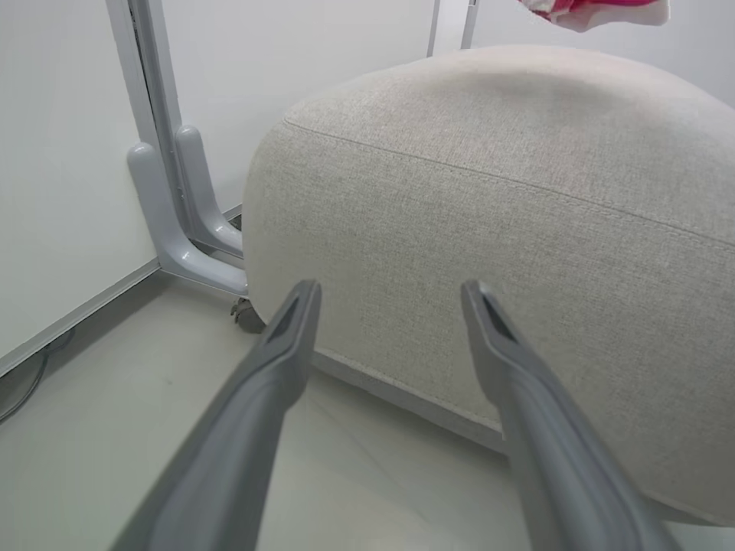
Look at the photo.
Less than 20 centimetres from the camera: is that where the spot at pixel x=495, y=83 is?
No
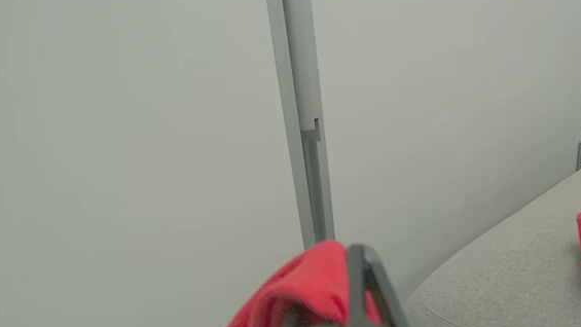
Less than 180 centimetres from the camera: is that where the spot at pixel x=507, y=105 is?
Yes
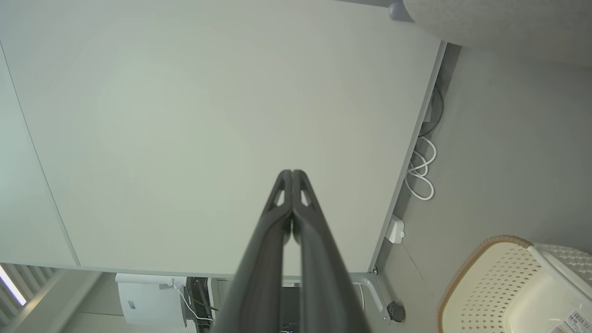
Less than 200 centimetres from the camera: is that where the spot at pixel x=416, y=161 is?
Yes
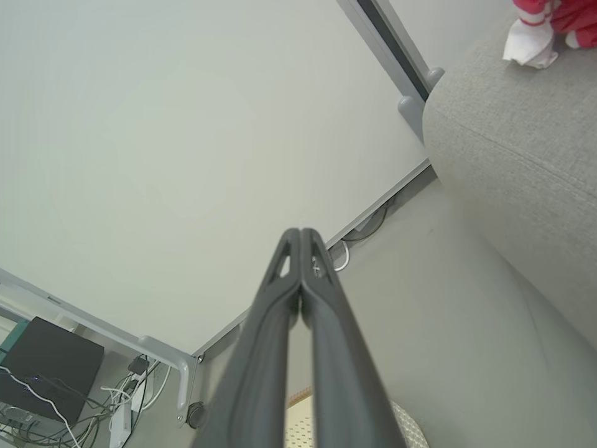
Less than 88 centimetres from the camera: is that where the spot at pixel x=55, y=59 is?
Yes
